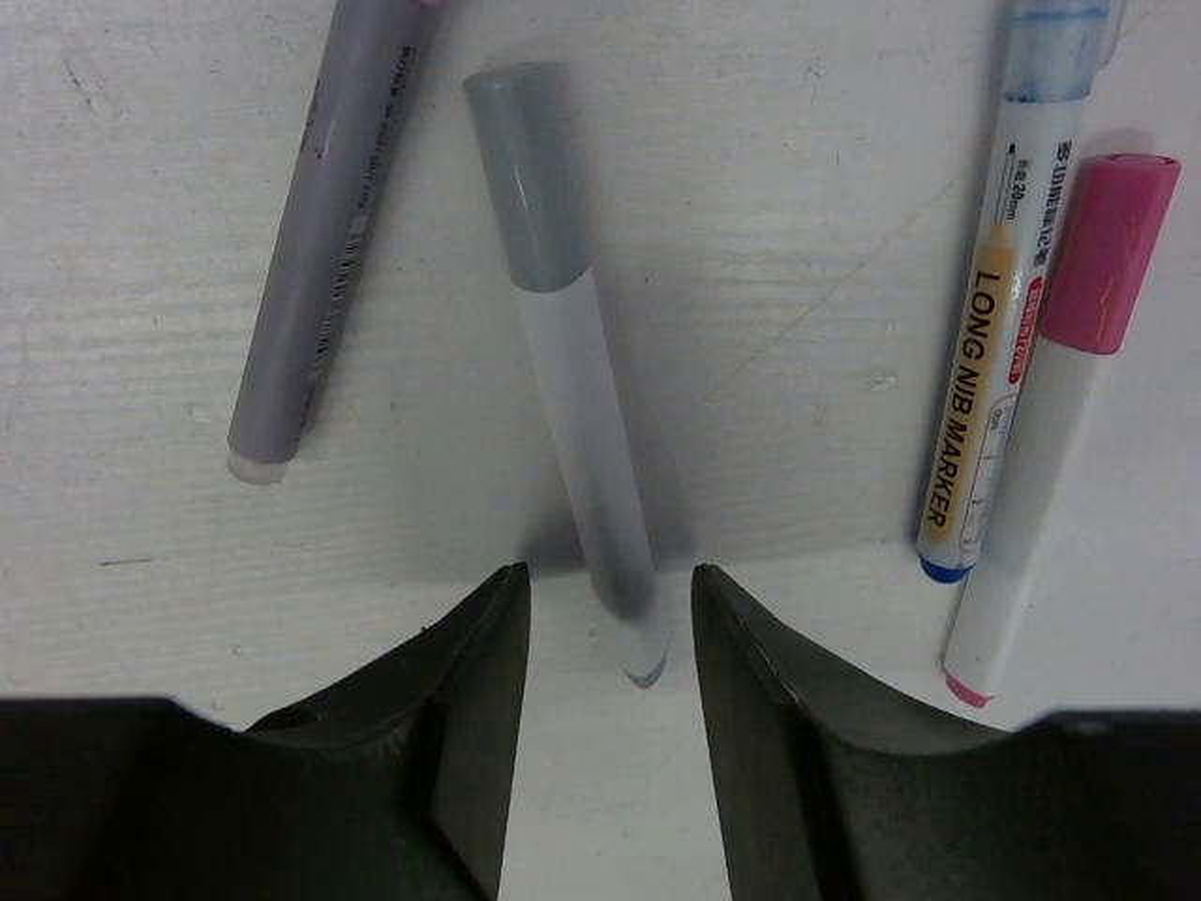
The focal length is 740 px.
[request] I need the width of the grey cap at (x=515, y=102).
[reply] About 12 millimeters.
